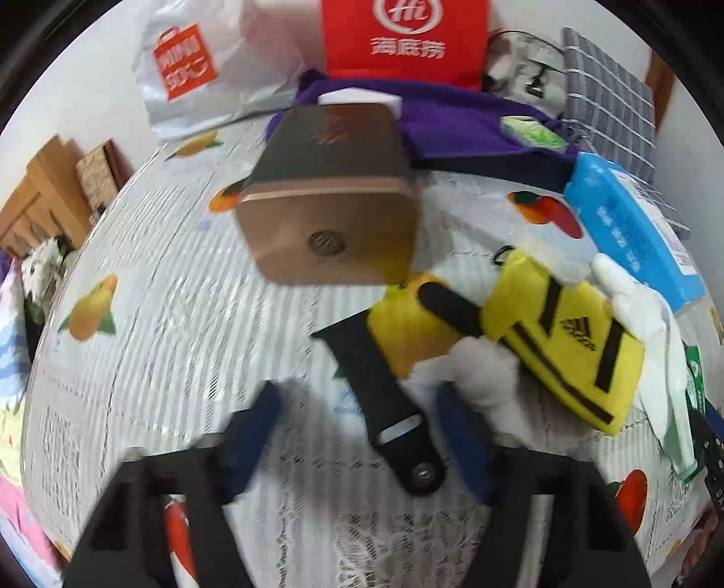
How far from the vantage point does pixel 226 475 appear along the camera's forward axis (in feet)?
0.208

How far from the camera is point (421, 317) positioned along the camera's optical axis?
0.467ft

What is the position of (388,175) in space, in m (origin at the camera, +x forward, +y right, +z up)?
(0.104, 0.012, 0.057)

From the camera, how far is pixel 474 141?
17.9 centimetres

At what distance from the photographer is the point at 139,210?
20.7cm

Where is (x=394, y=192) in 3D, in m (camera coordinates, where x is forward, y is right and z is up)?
(0.101, 0.014, 0.047)

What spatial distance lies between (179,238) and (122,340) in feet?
0.296

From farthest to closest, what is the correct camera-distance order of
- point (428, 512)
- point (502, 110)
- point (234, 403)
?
1. point (502, 110)
2. point (234, 403)
3. point (428, 512)

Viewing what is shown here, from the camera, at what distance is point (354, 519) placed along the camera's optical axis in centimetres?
9.5

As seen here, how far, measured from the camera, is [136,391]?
0.120 meters

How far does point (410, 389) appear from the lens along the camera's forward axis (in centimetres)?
12.2

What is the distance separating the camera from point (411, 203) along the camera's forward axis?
104 millimetres

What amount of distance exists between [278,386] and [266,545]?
7.8 cm

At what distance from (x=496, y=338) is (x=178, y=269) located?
0.198 m

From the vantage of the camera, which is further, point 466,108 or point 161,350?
point 466,108

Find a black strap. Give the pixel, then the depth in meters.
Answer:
(385,403), 0.120 meters

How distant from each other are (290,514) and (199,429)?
60mm

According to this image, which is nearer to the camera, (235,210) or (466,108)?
(235,210)
